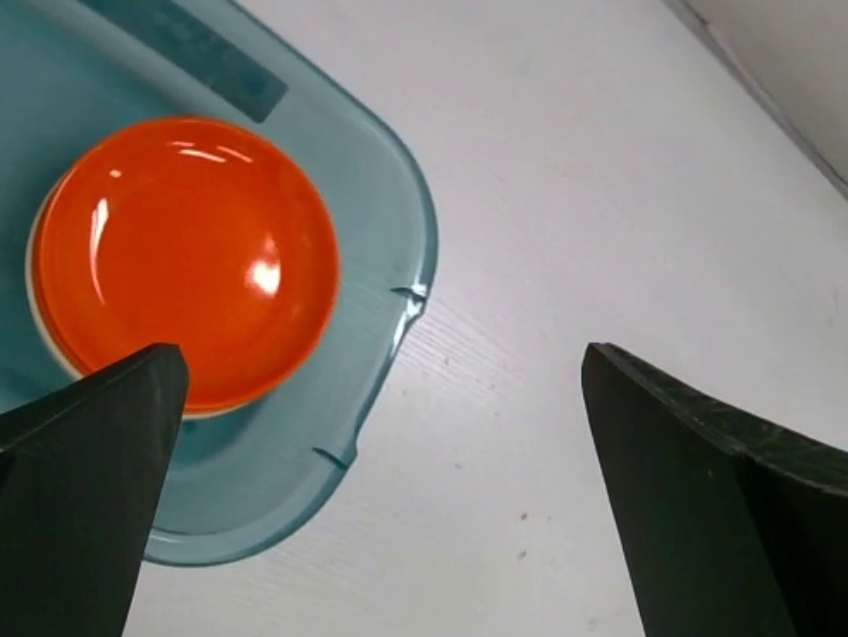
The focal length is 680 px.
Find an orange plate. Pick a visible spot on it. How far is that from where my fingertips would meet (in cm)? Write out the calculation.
Where the fingertips would meet: pixel (380, 357), depth ≈ 14.9 cm
Orange plate: pixel (184, 257), depth ≈ 35.3 cm
Forward = object depth - fingertip depth = 35.3 - 14.9 = 20.4 cm
Right of the fingertips ≈ -11.1 cm
Down from the fingertips ≈ -3.0 cm
Distance = √(forward² + right² + down²) = √(20.4² + (-11.1)² + (-3.0)²) = 23.4 cm
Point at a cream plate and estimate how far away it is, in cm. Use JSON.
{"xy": [43, 329], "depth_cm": 31.1}
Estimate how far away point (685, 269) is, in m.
0.612
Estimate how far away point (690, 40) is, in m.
0.659
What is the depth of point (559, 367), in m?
0.524
